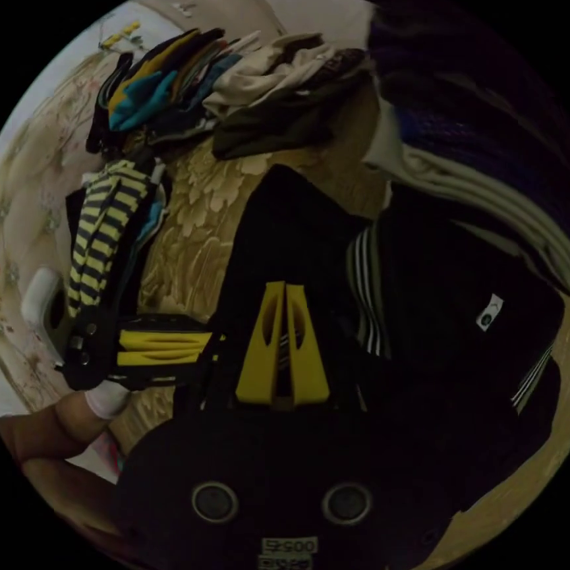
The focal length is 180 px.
Q1. Let me know the depth of the spot at pixel <404, 154>.
A1. ~8.4 centimeters

Q2. Distance from the spot at pixel <368, 144> to the spot at pixel <341, 215>?
A2. ~10.1 centimeters

Q3. Give the 3D distance separating the spot at pixel <162, 299> and the spot at pixel <205, 280>.
A3. ~10.8 centimeters

Q4. Work out how far the spot at pixel <206, 248> is from the camera's viewpoint.
A4. ~22.9 centimeters

